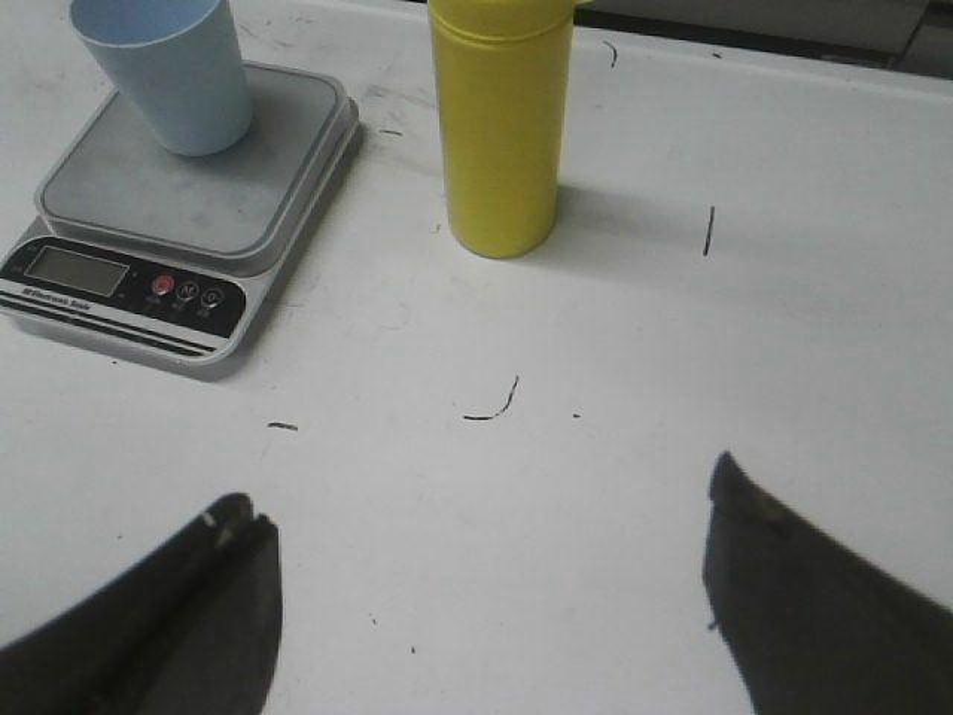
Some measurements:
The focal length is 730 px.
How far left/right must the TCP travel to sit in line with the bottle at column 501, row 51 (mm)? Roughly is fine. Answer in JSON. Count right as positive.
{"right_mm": 7}

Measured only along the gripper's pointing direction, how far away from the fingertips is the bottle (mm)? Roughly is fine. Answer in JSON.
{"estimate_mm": 231}

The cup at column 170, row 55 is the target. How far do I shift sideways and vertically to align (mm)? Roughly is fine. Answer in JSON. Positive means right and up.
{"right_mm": -148, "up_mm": 74}

